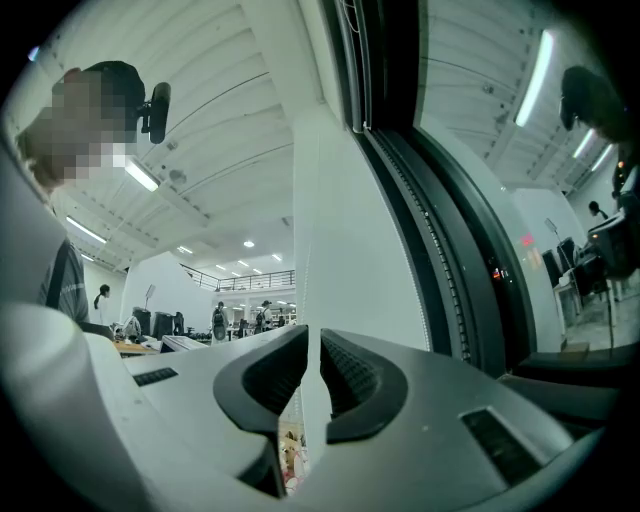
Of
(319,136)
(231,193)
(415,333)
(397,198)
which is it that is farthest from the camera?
(231,193)

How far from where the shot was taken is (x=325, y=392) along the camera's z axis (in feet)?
0.73

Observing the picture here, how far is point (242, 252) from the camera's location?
11.601 feet

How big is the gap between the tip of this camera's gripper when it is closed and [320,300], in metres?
0.19

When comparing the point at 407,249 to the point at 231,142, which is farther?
the point at 231,142

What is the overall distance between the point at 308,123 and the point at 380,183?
595 mm

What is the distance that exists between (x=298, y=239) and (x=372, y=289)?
0.20m

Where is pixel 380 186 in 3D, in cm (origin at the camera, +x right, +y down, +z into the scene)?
(15.9, -17.3, 34.6)

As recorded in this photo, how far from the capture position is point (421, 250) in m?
0.26

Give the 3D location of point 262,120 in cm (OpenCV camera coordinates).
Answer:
(-48.7, -118.8, 102.3)

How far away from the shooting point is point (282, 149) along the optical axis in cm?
132.3

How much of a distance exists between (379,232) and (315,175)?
10.67 inches

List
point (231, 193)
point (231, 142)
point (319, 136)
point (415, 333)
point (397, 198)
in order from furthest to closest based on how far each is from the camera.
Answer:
point (231, 193)
point (231, 142)
point (319, 136)
point (397, 198)
point (415, 333)

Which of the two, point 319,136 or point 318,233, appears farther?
point 319,136

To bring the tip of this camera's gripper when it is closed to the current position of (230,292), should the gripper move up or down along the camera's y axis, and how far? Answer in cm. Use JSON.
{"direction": "down", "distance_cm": 110.5}

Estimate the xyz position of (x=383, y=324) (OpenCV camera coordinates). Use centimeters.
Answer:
(12.1, 12.9, 25.0)

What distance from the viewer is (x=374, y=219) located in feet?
1.09

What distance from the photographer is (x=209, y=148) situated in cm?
113.4

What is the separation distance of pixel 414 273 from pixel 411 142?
0.36m

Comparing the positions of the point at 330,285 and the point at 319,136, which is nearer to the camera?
the point at 330,285

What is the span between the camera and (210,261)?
372.4 cm

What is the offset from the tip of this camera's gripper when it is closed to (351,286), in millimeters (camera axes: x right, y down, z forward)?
(74, 10, 184)

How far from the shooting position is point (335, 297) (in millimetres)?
290

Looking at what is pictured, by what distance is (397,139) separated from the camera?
331 mm

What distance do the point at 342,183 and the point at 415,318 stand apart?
0.38m

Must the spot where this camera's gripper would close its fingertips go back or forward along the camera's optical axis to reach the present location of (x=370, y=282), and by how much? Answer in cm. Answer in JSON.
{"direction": "forward", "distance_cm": 17.8}

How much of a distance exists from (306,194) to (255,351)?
41.1 cm
